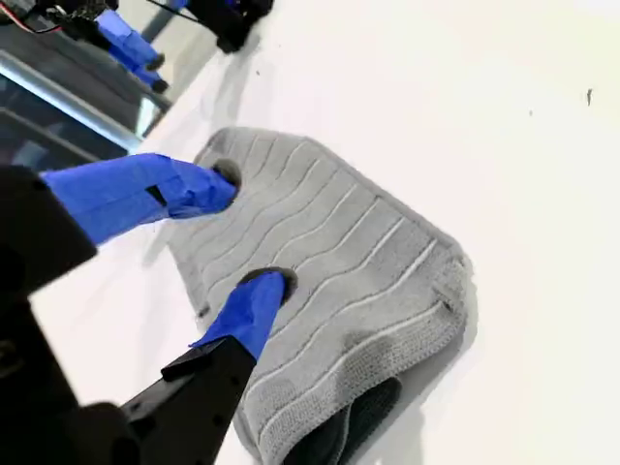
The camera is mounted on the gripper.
Along the viewing direction, how far away is point x=559, y=387? Don't use digits.
Fourteen centimetres.

What's the distance to point x=383, y=297 from the camera position? Don't use digits.
Seventeen centimetres.

Camera-to-point x=148, y=287 range? Don't use digits.
Thirty-four centimetres.

Guess how far point x=481, y=304 is from the lens. Don't use digits.
Sixteen centimetres.

Which is farther away in this picture, point x=538, y=141 or point x=599, y=236?
Point x=538, y=141.

Camera distance of point x=513, y=319? Don't use digits.
Fifteen centimetres.

